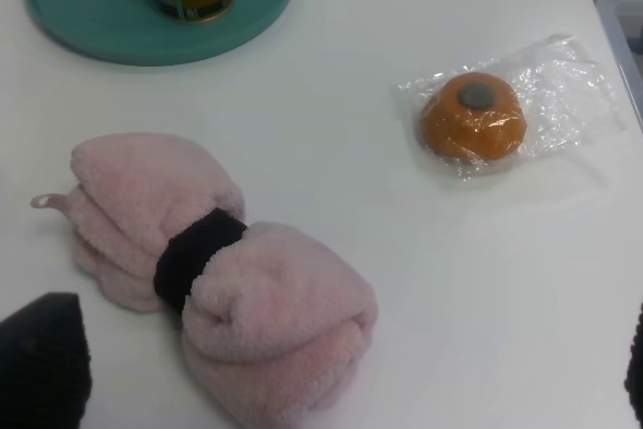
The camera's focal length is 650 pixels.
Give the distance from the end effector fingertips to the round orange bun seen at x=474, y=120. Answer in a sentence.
From the end effector fingertips to the round orange bun seen at x=474, y=120 it is 0.321 metres.
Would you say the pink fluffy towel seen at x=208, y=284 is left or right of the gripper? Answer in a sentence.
Aligning the TCP with the pink fluffy towel seen at x=208, y=284 requires a shift to the left.
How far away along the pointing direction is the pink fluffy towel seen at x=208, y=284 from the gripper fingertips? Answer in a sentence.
For the fingertips to be even with the pink fluffy towel seen at x=208, y=284, the arm must advance 0.167 metres.
